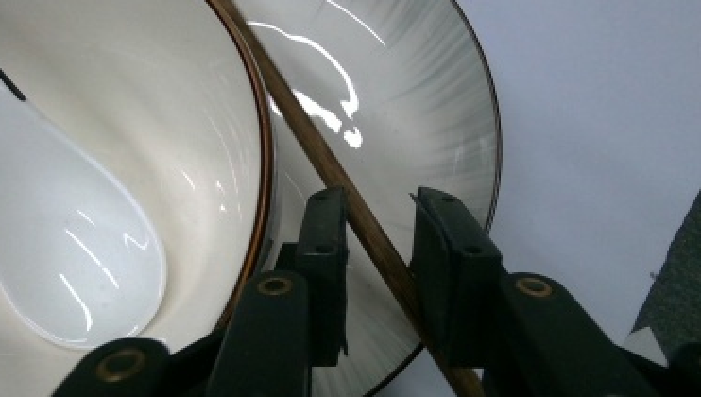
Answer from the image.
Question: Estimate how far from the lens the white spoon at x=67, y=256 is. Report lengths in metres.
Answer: about 0.110 metres

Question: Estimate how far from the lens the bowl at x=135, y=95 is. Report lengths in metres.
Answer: about 0.124 metres

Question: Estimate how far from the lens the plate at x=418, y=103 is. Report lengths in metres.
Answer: about 0.138 metres

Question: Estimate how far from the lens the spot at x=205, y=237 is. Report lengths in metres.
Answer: about 0.123 metres

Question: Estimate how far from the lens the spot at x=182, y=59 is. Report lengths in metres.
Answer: about 0.107 metres

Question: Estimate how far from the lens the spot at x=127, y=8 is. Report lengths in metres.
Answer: about 0.100 metres

